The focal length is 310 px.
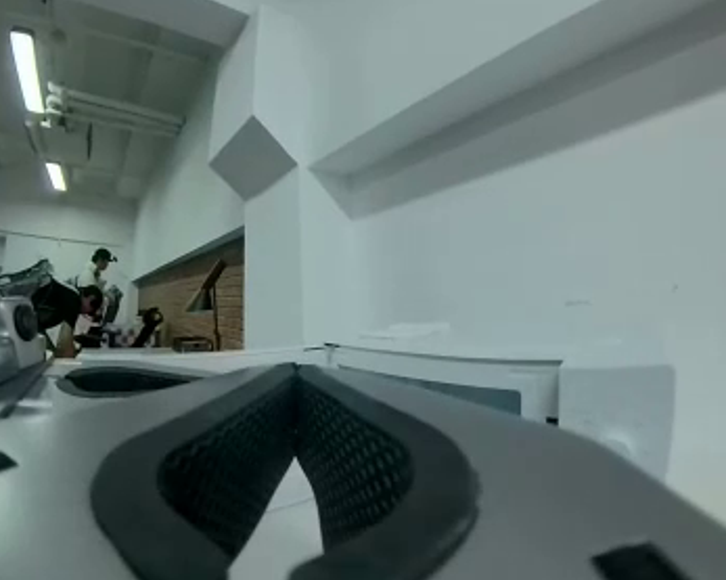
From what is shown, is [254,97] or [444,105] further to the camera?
[254,97]

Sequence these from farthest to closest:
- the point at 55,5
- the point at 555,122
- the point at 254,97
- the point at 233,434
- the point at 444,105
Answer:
the point at 55,5 → the point at 254,97 → the point at 444,105 → the point at 555,122 → the point at 233,434

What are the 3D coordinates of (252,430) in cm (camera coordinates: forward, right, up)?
(8.8, -3.0, -4.2)

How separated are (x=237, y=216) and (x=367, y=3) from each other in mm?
1060

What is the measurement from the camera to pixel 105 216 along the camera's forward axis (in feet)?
13.501

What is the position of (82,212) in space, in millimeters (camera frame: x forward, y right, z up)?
(3846, -4560, 1046)

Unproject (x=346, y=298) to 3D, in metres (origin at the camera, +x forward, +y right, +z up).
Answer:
(0.947, -0.048, -0.026)

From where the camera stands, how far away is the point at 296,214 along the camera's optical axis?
0.878 metres

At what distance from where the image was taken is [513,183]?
63.0 centimetres

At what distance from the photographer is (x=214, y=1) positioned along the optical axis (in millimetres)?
742

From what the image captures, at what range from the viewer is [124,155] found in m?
3.317

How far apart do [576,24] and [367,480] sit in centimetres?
66.5

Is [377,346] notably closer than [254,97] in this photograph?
Yes

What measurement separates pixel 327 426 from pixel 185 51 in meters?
3.000

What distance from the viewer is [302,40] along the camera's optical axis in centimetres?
89.2

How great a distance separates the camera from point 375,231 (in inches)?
36.19

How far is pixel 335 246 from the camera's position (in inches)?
36.77

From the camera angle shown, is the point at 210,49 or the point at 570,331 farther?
the point at 210,49

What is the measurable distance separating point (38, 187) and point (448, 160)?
612.1cm

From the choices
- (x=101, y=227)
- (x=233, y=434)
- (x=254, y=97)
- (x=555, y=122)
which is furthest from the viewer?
(x=101, y=227)

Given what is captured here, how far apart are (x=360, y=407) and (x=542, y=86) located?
0.746 meters

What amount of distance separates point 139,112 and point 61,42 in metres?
0.950

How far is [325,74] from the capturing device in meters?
0.807
